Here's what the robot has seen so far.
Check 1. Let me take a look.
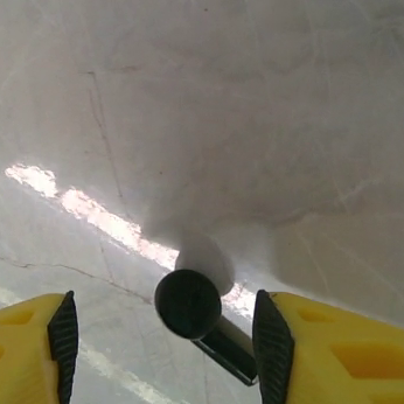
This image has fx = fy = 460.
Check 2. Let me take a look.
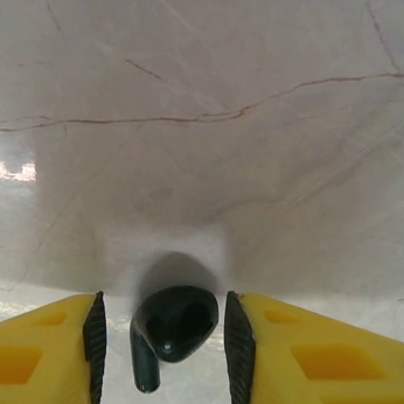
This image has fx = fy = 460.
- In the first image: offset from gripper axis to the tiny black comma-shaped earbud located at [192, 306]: right: 5 millimetres, up: 4 millimetres
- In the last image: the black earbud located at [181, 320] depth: 91 millimetres
